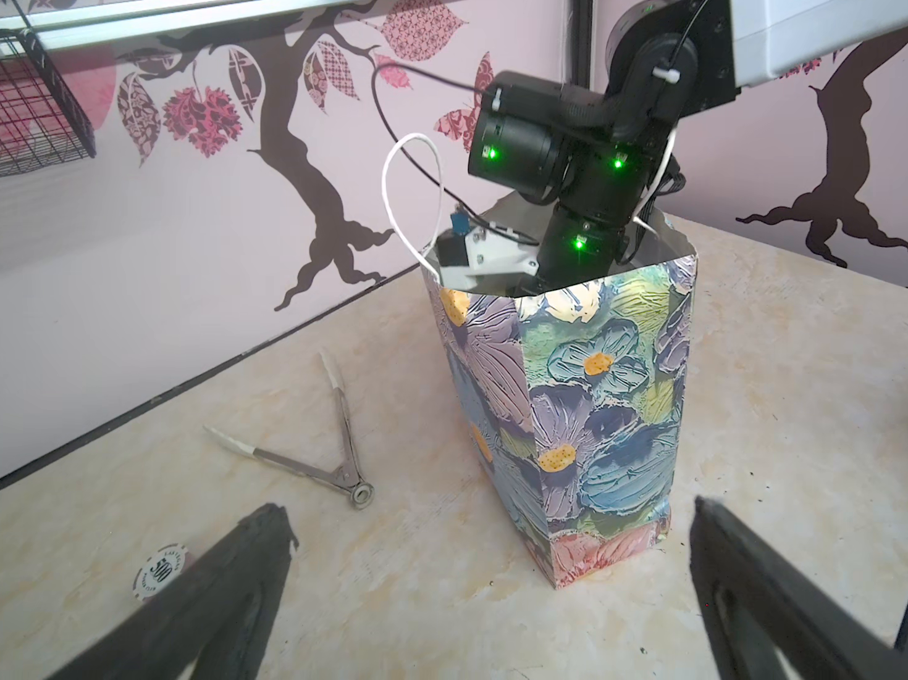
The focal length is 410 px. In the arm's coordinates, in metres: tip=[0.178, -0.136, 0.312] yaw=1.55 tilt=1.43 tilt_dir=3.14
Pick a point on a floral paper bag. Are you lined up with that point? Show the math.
Floral paper bag: pixel (566, 362)
Where the gripper would land if it went straight down: below the image
Error right in the image ≈ 0.039 m
Error up in the image ≈ 0.128 m
Image right, in the arm's axes = (cos(yaw), sin(yaw)) = (cos(1.55), sin(1.55)) = (0.021, 1.000)
Image up, in the arm's axes = (-sin(yaw), cos(yaw)) = (-1.000, 0.021)
Move = error right × image right + error up × image up = 0.039 × (0.021, 1.000) + 0.128 × (-1.000, 0.021) = (-0.127, 0.042) m
New position = tip + move = (0.178, -0.136) + (-0.127, 0.042) = (0.051, -0.094) m
Distance to move = √((-0.127)² + 0.042²) = 0.134 m
Lined up (within 0.02 m)? 0.134 ≥ 0.02, so no
